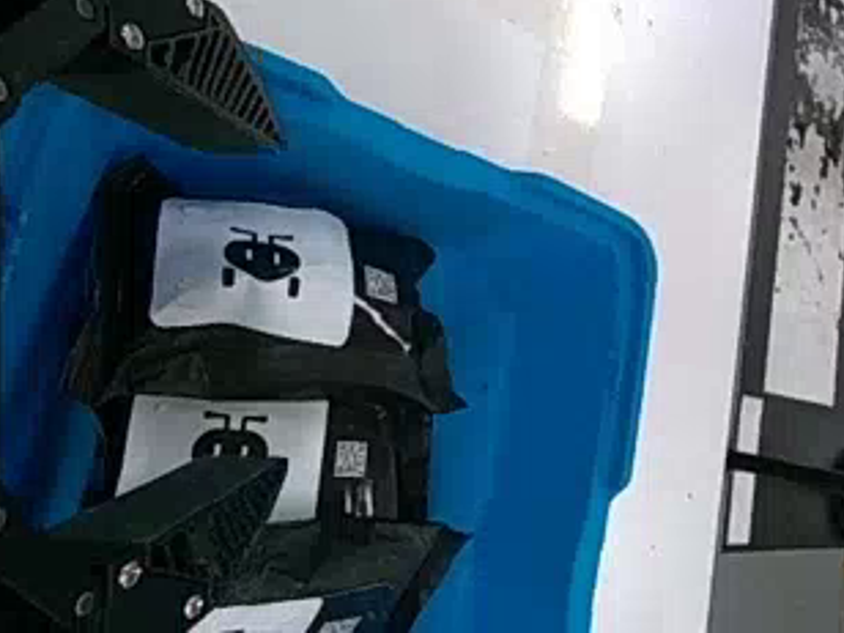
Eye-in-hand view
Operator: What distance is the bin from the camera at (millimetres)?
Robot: Estimated at 302 millimetres.
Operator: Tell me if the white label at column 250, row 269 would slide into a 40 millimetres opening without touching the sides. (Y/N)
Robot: N
